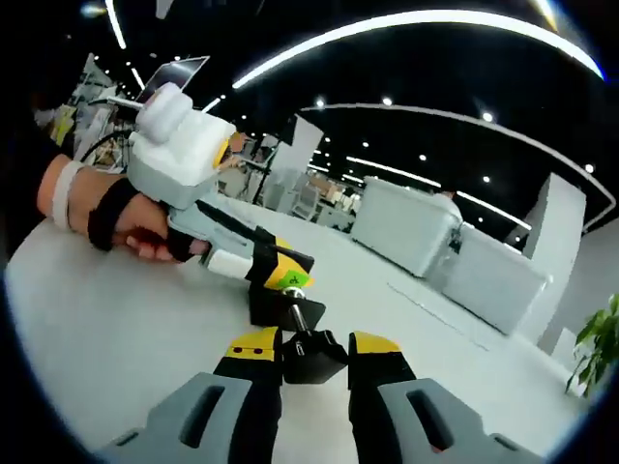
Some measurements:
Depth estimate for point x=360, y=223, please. 86.0 cm.
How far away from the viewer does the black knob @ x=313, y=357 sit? 8.9 cm.
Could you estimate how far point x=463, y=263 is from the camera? 54.9 cm.
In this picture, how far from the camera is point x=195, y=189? 11.7 cm.
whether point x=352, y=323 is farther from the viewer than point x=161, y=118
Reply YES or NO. YES.
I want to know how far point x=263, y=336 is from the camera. 9.0 cm.
